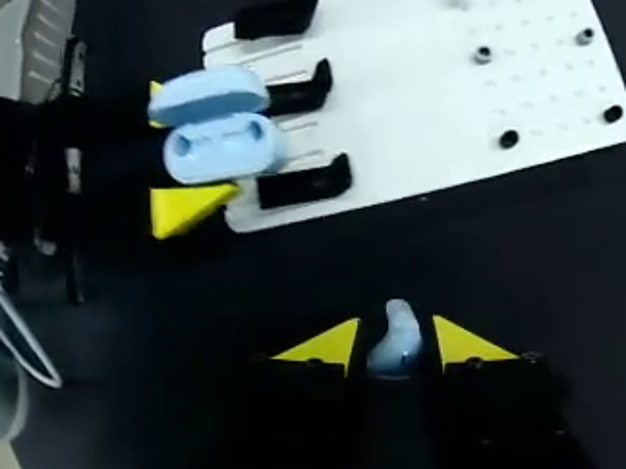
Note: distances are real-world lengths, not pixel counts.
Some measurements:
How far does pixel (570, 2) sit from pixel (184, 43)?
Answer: about 0.306 m
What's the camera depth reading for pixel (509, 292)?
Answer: about 0.245 m
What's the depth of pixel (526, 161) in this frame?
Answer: about 0.233 m
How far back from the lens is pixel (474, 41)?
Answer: about 0.237 m
